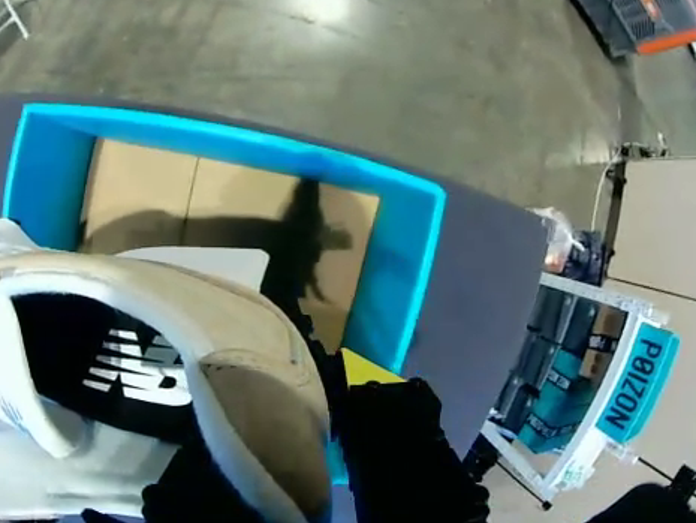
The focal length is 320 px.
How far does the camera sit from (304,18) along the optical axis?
38.93 inches

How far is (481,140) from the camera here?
1271 millimetres

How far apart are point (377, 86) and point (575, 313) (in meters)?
1.238

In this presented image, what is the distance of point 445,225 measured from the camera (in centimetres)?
40.3

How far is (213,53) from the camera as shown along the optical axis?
36.73 inches

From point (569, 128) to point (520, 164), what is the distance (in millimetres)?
565

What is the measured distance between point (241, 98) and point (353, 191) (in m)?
0.923

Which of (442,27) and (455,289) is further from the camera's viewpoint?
(442,27)

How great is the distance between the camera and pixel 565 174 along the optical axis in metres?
1.453

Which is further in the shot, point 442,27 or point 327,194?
point 442,27

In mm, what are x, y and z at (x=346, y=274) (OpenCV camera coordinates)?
(-2, 16, 374)

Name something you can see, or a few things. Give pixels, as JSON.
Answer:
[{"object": "cream shoe", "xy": [118, 363]}]

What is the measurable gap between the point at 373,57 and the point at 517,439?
1801 mm

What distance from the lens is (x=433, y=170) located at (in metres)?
1.238

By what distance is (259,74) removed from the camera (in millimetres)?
1000

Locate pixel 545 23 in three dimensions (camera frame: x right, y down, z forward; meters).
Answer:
(1.327, -1.450, 1.273)

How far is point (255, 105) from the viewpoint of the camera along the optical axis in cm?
102.2

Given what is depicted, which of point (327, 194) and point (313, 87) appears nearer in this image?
point (327, 194)
